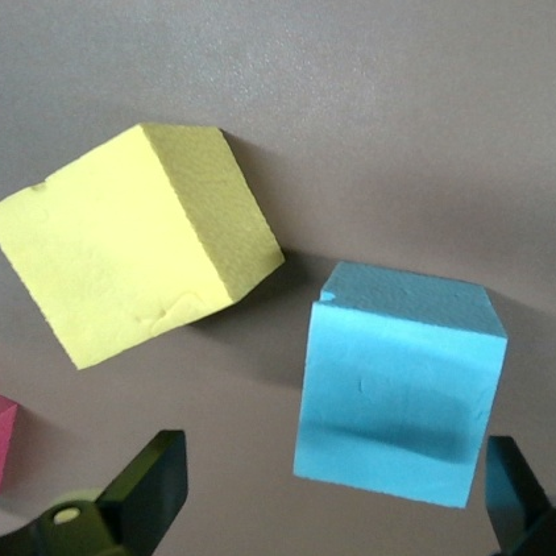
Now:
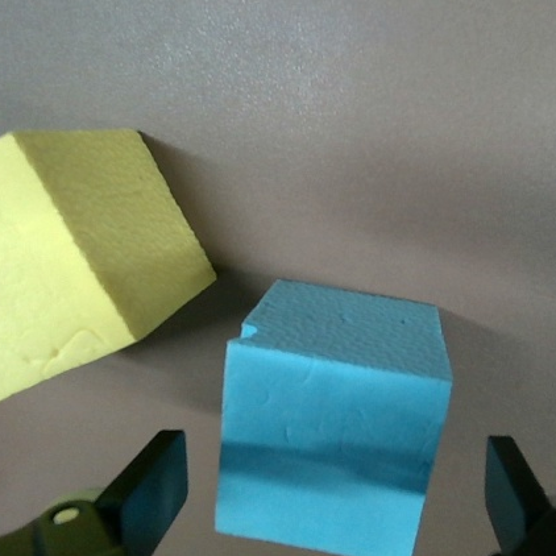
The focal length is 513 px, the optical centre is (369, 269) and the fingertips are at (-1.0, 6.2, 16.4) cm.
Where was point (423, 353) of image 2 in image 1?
[478, 318]
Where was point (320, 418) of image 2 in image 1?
[391, 370]
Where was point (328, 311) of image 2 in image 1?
[390, 285]
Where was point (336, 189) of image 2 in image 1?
[394, 179]
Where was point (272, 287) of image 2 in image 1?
[336, 267]
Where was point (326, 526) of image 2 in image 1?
[392, 470]
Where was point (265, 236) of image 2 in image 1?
[329, 222]
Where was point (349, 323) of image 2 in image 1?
[410, 294]
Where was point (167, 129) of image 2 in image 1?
[246, 127]
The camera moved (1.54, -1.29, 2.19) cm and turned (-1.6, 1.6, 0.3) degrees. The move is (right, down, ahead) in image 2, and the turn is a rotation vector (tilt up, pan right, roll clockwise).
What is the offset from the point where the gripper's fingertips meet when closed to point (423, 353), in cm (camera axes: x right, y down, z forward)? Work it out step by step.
In image 1: (478, 318)
Lens distortion: small
Without the rotation = (478, 318) rotated by (1.6, -1.6, -0.3) degrees = (463, 303)
Shift in y = 303 - 353 = -50 px
Pixels from centre = 303 - 269 = 34 px
Depth = (focal length × move down - pixels from centre × move ahead) / shift = (513 × (-1.29) - 34 × 2.19) / (-50) = (-661.77 - 74.46) / (-50) = -736.23 / (-50) = 14.7 cm
Right of the camera = (x - centre x) × depth / focal length = (423 - 369) × 14.7 / 513 = 1.5 cm
Down from the camera = (y - centre y) × depth / focal length = (353 - 269) × 14.7 / 513 = 2.4 cm
Offset = (right, down, depth) - fingertips = (1.5, 2.4, 14.7) - (-1.0, 6.2, 16.4) = (2.5, -3.8, -1.7) cm
Is that point where the fingertips would close? no
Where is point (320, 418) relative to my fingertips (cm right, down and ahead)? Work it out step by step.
In image 1: (391, 370)
Lens distortion: small
Without the rotation = (391, 370) rotated by (1.6, -1.6, -0.3) degrees = (377, 355)
Shift in y = 355 - 418 = -63 px
Pixels from centre = 355 - 269 = 86 px
Depth = (focal length × move down - pixels from centre × move ahead) / shift = (513 × (-1.29) - 86 × 2.19) / (-63) = (-661.77 - 188.34) / (-63) = -850.11 / (-63) = 13.5 cm
Right of the camera = (x - centre x) × depth / focal length = (320 - 369) × 13.5 / 513 = -1.3 cm
Down from the camera = (y - centre y) × depth / focal length = (418 - 269) × 13.5 / 513 = 3.9 cm
Offset = (right, down, depth) - fingertips = (-1.3, 3.9, 13.5) - (-1.0, 6.2, 16.4) = (-0.3, -2.3, -2.9) cm
Is that point where the fingertips would close? no
